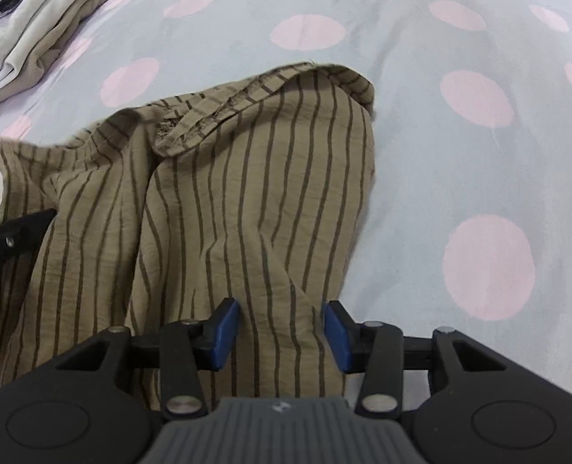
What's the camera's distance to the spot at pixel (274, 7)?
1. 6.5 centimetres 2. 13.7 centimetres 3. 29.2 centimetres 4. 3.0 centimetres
3. 29.2 centimetres
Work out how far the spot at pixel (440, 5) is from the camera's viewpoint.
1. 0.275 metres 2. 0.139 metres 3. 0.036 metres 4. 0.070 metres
1. 0.275 metres
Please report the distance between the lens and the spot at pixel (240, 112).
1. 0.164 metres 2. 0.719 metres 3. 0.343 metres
1. 0.164 metres
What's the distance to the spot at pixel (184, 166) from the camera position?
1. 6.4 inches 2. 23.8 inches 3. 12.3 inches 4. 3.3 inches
1. 6.4 inches
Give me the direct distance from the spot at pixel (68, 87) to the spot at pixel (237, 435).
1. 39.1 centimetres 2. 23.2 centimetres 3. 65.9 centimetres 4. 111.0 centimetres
1. 39.1 centimetres
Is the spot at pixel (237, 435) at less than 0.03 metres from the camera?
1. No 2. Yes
1. No
